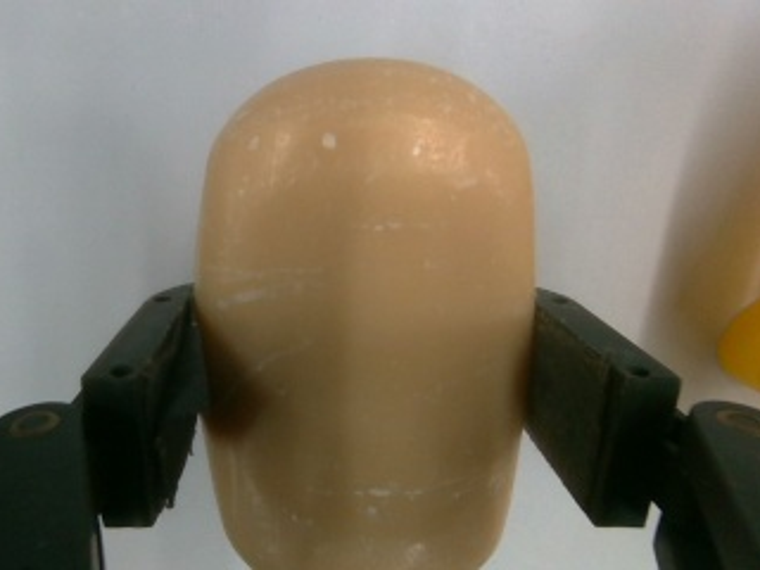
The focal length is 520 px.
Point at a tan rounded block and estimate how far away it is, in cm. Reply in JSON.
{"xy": [366, 255], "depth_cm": 7.5}
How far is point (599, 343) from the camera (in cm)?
7.6
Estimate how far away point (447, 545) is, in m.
0.085
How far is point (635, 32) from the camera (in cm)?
13.5
